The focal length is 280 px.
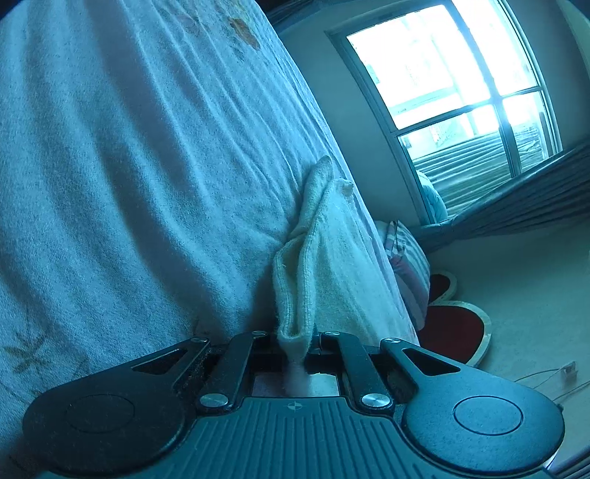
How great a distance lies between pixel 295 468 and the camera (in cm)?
4.3

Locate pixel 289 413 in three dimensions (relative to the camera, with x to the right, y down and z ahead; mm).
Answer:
(-2, 39, 60)

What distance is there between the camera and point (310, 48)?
146.7cm

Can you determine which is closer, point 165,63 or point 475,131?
point 165,63

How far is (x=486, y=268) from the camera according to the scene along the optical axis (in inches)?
71.43

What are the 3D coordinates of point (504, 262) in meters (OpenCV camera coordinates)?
(1.661, 0.053, 1.732)

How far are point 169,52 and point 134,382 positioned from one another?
0.514 feet

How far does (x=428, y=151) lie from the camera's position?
70.27 inches

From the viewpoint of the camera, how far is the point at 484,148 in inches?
63.77

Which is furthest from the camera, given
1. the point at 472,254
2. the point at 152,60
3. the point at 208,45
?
the point at 472,254

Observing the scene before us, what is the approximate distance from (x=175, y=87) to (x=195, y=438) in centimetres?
14.9

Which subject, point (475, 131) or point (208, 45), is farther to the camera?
point (475, 131)

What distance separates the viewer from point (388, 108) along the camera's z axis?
1.687m

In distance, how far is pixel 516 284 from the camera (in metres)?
1.510

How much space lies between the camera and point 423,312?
1424 millimetres

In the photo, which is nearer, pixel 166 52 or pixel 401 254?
pixel 166 52

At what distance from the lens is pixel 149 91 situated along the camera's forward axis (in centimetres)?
9.4

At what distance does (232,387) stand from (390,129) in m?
1.958

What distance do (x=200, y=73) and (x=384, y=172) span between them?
1.894m

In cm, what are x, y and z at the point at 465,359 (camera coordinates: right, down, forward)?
(96.3, 59.1, 126.7)

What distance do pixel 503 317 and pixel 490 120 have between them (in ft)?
4.623

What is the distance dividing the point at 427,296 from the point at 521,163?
1367 millimetres

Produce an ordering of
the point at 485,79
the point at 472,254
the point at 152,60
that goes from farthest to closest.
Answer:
the point at 472,254, the point at 485,79, the point at 152,60
